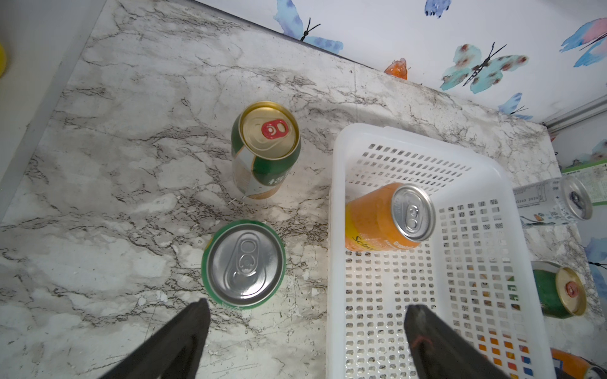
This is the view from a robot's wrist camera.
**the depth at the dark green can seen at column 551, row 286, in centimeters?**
25.6 cm

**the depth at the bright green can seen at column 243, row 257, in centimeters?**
15.5 cm

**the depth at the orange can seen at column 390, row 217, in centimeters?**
19.4 cm

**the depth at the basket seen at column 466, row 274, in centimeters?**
30.3 cm

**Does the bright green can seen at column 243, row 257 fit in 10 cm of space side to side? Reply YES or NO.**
YES

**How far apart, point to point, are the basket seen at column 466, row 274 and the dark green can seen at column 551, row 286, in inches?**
3.2 in

